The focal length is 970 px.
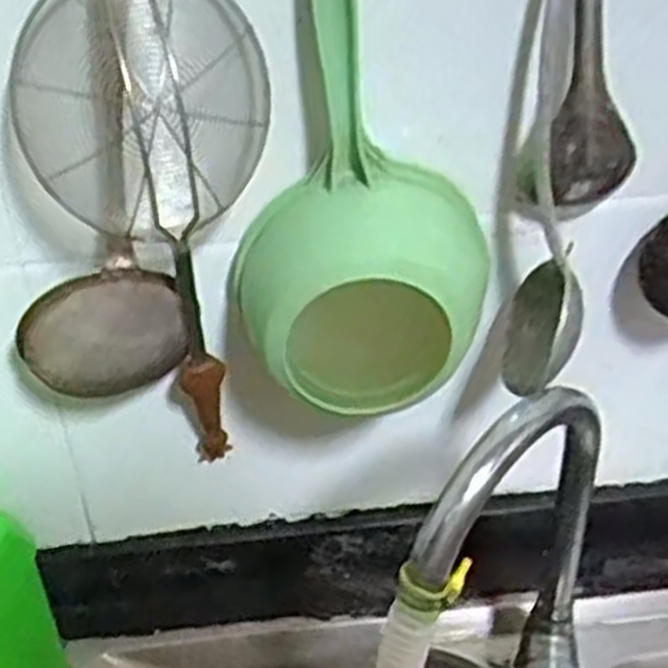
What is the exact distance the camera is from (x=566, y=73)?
0.628 metres

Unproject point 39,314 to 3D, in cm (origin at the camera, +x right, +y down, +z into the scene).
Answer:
(-19.8, -1.3, 64.2)

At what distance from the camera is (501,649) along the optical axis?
0.847m

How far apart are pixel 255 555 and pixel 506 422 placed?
34.4cm

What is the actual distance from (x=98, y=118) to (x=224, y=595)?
1.516ft

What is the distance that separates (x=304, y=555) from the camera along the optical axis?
861mm

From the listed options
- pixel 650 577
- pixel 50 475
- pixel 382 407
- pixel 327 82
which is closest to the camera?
pixel 327 82

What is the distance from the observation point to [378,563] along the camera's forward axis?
0.871 m

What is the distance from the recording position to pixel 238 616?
0.865m

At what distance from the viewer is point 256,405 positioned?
0.786 m

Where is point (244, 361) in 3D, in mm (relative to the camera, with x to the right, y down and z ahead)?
(-70, 22, 754)

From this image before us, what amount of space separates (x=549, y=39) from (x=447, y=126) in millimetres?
224

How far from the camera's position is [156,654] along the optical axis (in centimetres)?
81.0

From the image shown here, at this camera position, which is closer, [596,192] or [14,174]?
[14,174]

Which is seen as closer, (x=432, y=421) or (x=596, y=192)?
(x=596, y=192)

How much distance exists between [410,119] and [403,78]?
3.8 centimetres

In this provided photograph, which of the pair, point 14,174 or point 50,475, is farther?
point 50,475

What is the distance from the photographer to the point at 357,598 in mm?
869

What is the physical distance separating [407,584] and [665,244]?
0.333 m

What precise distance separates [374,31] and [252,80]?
23.9cm

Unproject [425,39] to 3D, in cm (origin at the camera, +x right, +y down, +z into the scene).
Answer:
(6.7, -22.5, 79.9)

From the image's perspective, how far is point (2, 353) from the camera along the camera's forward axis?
733 millimetres

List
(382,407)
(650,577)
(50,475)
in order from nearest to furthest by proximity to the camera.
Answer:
(382,407) → (50,475) → (650,577)
